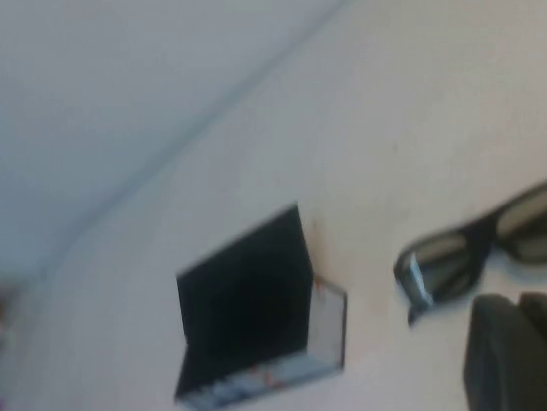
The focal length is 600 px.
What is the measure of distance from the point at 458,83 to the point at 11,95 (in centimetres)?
61.8

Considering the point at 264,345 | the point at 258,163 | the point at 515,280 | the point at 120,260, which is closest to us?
the point at 515,280

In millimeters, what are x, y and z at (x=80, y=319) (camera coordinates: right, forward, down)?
(-322, 1014, 191)

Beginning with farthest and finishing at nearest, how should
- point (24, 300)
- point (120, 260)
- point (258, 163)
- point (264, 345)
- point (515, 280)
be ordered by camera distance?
point (24, 300), point (120, 260), point (258, 163), point (264, 345), point (515, 280)

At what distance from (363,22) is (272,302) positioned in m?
0.41

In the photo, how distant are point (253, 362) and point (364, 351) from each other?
0.09 metres

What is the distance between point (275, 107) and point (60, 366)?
53.8cm

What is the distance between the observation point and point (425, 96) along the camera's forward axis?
21.72 inches

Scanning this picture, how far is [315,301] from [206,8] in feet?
1.45

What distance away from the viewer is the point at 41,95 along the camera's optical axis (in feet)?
2.81

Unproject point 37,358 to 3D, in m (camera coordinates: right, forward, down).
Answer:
(-0.422, 1.089, 0.274)

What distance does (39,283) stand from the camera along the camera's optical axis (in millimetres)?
1264

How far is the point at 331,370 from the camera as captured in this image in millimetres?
436

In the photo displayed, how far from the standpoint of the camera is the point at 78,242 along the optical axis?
3.766 feet

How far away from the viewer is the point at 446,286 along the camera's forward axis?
0.39m

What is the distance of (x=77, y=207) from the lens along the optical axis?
105.9 centimetres

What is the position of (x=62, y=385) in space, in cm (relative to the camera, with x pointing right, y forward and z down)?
(-31.7, 91.2, 27.1)

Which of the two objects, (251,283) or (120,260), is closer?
(251,283)

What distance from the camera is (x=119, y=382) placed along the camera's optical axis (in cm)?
75.2

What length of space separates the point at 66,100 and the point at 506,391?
85.5cm

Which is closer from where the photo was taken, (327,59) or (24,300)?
(327,59)

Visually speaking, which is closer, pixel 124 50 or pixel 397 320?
pixel 397 320

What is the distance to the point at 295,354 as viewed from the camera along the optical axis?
16.89 inches
